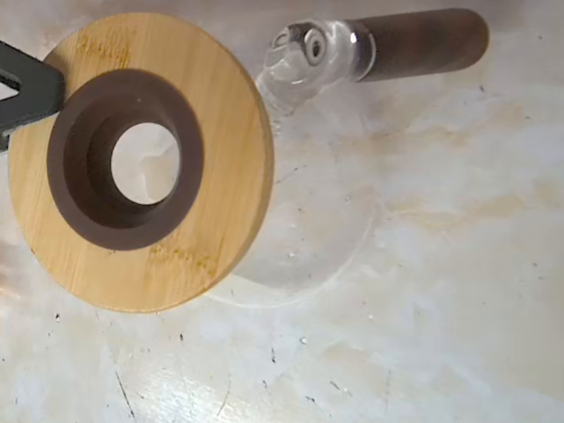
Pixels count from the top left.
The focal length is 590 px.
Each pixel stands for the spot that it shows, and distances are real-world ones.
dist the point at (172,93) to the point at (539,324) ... 17.1 cm
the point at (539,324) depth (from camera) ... 29.1 cm
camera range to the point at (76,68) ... 21.0 cm
